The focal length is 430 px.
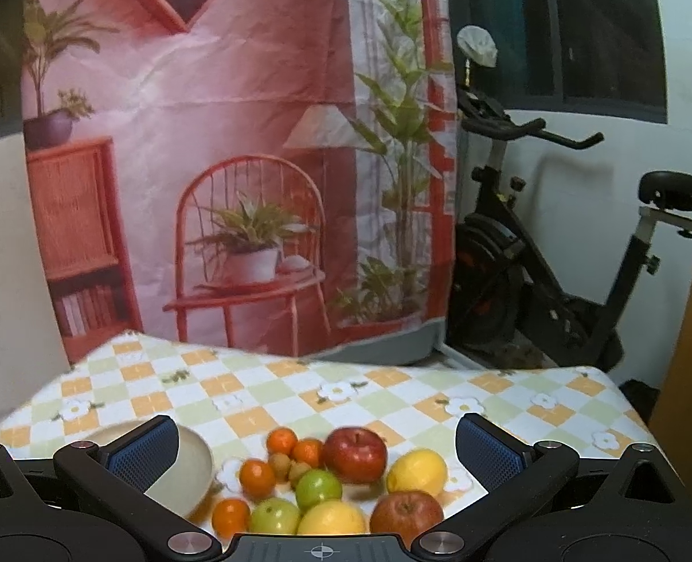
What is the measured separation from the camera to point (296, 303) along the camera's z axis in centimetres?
121.6

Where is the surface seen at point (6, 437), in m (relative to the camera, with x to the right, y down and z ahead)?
(-0.487, 0.216, 0.441)

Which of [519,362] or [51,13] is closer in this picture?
[51,13]

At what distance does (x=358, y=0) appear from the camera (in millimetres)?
1052

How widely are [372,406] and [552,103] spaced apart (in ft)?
5.001

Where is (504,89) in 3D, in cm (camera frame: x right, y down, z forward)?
(72.8, -88.1, 172.7)

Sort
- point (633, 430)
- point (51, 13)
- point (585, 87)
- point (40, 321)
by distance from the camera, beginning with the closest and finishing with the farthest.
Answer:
point (633, 430)
point (51, 13)
point (40, 321)
point (585, 87)

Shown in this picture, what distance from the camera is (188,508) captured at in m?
0.369

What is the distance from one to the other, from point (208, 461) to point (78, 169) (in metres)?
0.748

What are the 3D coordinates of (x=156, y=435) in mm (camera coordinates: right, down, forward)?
(-53, 43, 107)

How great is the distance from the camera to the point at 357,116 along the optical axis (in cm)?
116.1

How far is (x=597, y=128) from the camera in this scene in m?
1.250

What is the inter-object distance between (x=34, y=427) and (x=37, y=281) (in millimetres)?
780

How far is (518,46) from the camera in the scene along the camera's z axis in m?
1.619

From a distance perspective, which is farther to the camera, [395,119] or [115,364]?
[395,119]

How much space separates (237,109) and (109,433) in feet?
2.663

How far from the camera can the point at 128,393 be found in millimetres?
579

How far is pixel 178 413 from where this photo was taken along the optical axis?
21.30 inches

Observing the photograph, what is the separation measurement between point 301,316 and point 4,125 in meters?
1.106

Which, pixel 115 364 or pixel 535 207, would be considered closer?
pixel 115 364

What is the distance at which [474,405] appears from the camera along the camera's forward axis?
22.01 inches

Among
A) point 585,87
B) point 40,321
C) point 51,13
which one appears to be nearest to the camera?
point 51,13

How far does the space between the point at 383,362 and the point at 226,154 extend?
33.95 inches
